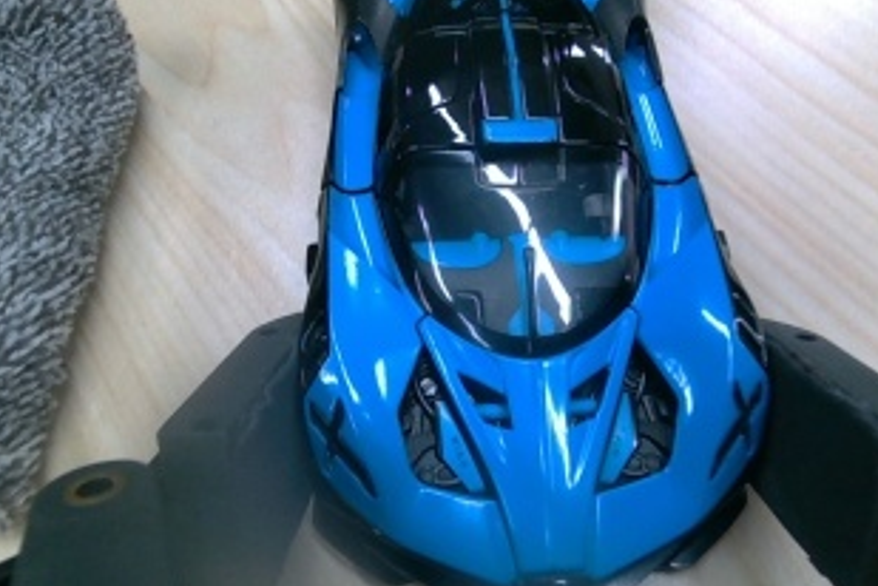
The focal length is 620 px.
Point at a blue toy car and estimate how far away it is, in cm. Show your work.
Pixel: (529, 342)
Endpoints: (311, 297), (745, 297)
Size in the image = 745 - 311 = 434 px
Real size: about 5.7 cm
Distance from the camera = focal length * real size / size in the image = 620 * 5.7 / 434 = 8.1 cm
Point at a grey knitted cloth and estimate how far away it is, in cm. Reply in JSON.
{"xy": [4, 55], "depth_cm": 14.3}
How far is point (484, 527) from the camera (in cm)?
6.8
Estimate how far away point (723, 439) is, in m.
0.073
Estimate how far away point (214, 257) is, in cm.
12.4
